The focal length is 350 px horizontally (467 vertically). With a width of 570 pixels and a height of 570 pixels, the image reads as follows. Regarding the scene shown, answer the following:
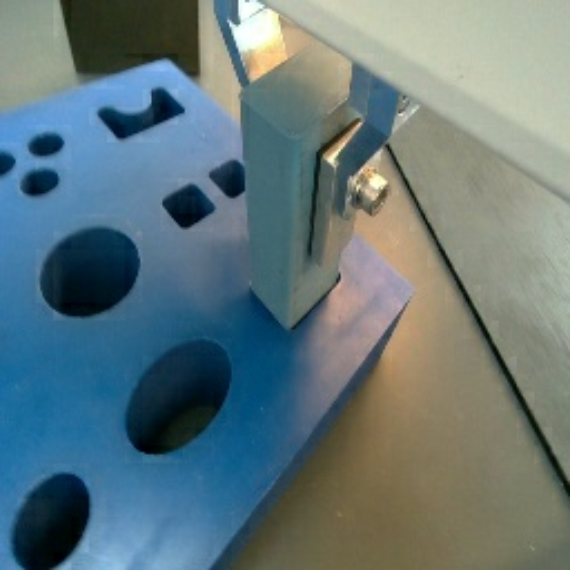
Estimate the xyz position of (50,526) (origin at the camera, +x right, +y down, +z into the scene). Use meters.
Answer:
(-0.086, 0.067, 0.129)

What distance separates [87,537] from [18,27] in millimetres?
426

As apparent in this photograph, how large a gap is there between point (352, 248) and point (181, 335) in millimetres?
103

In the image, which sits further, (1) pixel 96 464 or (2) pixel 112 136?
(2) pixel 112 136

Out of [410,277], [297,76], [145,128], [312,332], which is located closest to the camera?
[297,76]

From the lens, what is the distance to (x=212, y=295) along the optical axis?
16.8 cm

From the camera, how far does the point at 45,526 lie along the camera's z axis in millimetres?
128

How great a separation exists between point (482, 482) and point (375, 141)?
0.168 m

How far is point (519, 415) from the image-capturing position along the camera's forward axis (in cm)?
21.8

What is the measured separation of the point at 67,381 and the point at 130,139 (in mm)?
126

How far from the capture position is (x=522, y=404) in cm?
22.1

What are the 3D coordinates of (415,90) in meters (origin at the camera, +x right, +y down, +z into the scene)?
(0.027, -0.029, 0.068)

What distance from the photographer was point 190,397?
6.96 inches

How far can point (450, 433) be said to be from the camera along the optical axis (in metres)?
0.205

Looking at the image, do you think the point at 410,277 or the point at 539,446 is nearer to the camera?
the point at 539,446

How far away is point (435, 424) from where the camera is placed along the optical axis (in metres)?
0.207

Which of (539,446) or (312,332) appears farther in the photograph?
(539,446)

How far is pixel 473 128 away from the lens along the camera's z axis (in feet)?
0.210

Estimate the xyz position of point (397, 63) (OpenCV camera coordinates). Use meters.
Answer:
(0.023, -0.033, 0.068)

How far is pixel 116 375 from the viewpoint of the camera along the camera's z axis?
141 millimetres

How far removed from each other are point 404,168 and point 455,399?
175mm

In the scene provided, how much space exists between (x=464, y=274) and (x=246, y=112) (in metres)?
0.216

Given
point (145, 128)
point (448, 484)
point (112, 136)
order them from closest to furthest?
point (448, 484) < point (112, 136) < point (145, 128)
